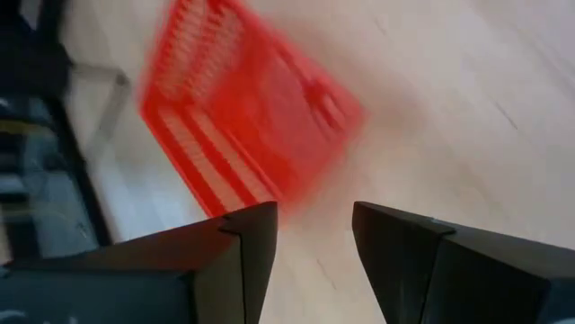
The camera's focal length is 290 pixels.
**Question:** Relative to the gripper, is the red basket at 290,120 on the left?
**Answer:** Yep.

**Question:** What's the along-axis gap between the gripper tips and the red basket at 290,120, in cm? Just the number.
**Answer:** 14.0

